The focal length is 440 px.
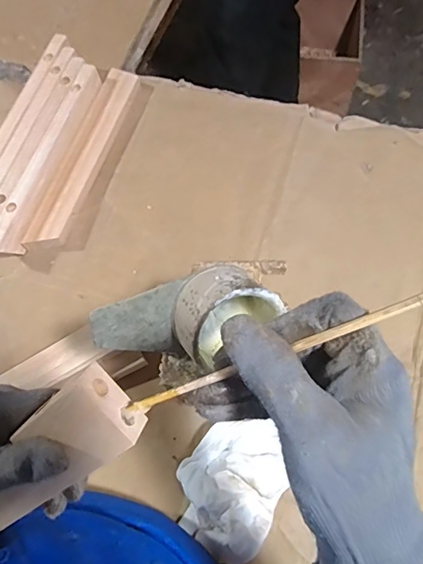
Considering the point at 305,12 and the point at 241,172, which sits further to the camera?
the point at 305,12

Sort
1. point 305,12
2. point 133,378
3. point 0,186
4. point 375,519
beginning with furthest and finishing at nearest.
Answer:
point 305,12 > point 0,186 > point 133,378 > point 375,519

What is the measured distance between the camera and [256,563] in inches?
16.90

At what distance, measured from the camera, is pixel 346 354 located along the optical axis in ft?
0.585

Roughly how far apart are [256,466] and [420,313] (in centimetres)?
27.3

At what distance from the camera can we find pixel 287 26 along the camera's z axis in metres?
1.209

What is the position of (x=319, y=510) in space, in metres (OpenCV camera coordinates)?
(0.043, 0.091, 0.164)

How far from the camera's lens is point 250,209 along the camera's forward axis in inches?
23.31

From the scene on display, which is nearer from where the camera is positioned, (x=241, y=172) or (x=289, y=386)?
(x=289, y=386)

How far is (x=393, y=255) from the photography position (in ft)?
1.823

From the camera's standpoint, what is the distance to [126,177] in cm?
63.1

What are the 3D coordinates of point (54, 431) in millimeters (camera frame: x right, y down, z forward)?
(-86, 82, 238)

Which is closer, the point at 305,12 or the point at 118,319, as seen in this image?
the point at 118,319

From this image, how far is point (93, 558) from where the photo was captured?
0.957 ft

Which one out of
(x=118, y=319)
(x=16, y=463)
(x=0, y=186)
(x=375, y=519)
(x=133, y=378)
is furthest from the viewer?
(x=0, y=186)

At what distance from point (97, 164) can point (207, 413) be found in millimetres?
495

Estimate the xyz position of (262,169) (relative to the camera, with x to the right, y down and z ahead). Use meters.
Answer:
(0.069, -0.146, 0.614)

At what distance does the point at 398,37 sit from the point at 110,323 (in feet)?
6.065

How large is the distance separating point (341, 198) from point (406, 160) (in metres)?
0.105

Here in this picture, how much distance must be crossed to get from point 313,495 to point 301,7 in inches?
68.92

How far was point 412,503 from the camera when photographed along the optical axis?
0.542 ft

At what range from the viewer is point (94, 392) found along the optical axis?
22.3 cm

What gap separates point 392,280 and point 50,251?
1.424 feet
